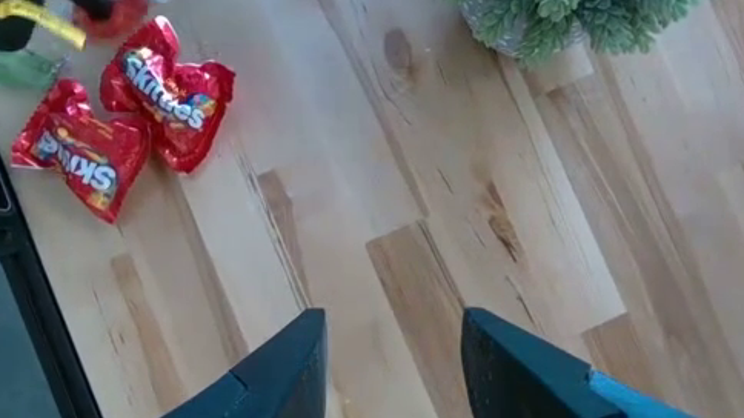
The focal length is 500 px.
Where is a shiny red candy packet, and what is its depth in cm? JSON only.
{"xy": [179, 94], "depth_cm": 28.7}
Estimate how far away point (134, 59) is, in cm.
28.3
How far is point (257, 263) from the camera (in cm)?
30.0
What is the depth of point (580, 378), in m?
0.072
